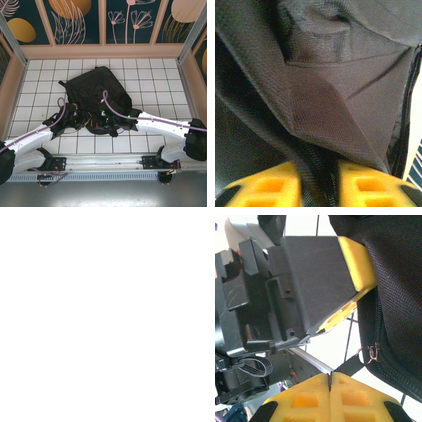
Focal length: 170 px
> What's the z-distance of the surface at (328, 244) from the camera?
about 9.8 centimetres
> The surface at (241, 338) further away than the metal slider @ (371, 353)? True or false?
false
> For this image, is the surface at (236, 394) less than 20 centimetres away from the camera? True or false?
false
> Guess how far the surface at (413, 410) is from the lens.
about 20.7 centimetres
